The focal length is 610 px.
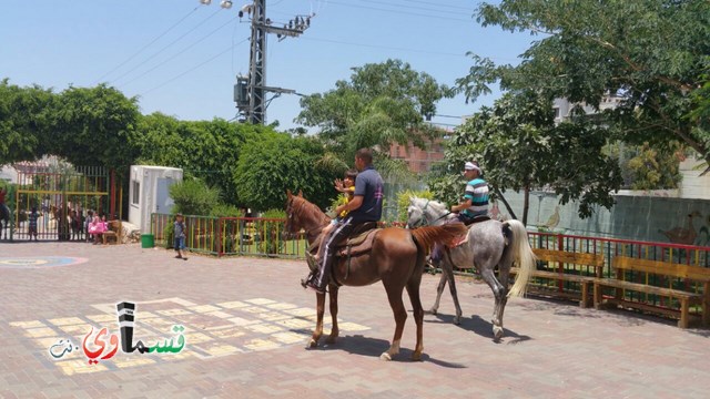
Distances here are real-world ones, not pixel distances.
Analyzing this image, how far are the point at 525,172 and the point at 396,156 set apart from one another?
1849cm

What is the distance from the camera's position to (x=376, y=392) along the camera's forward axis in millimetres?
6059

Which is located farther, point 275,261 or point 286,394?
point 275,261

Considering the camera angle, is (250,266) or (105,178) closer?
(250,266)

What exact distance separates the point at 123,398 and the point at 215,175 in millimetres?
23096

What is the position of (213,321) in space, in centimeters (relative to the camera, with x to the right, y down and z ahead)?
(-215, 186, 923)

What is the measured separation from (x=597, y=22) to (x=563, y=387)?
23.2 ft

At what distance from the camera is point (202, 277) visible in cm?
1405

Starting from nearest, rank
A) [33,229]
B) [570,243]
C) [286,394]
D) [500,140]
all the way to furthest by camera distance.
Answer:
[286,394]
[500,140]
[570,243]
[33,229]

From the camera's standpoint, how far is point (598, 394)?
624cm

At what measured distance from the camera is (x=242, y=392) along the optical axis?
19.6ft

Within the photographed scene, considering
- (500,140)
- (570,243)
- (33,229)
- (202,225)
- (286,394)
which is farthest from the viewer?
(33,229)

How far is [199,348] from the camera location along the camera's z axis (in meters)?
7.66

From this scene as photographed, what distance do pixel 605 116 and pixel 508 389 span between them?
8200 mm

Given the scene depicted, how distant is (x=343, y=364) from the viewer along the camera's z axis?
7059mm

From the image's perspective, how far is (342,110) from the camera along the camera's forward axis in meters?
27.6

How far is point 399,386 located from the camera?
20.6 ft

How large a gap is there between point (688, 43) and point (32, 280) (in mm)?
13550

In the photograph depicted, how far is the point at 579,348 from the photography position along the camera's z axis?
8133 millimetres

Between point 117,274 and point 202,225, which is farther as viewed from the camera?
point 202,225

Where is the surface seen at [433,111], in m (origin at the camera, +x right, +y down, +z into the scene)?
(4.04, -4.56, 31.36)

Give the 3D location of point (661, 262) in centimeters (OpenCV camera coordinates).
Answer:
(511, 104, 1011)

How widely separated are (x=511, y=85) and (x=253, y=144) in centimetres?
1820
